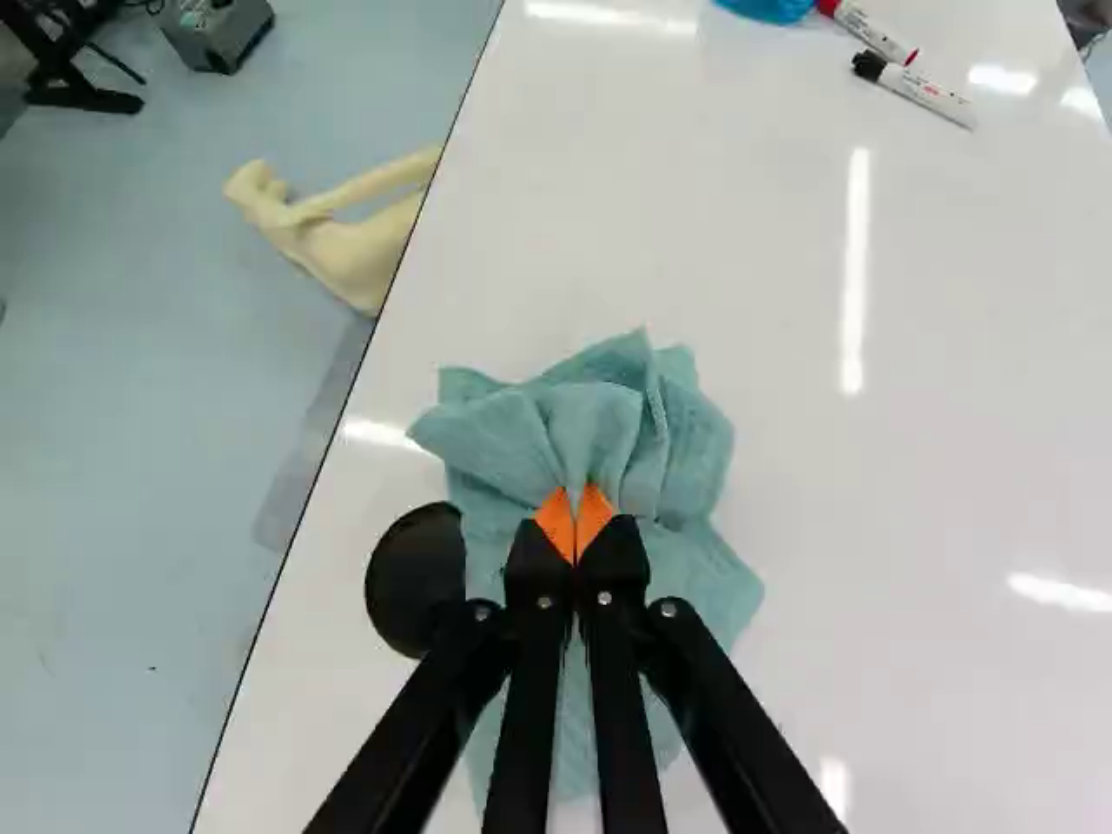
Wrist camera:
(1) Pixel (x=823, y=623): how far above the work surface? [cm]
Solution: 0.0
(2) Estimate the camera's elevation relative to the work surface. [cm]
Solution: 26.1
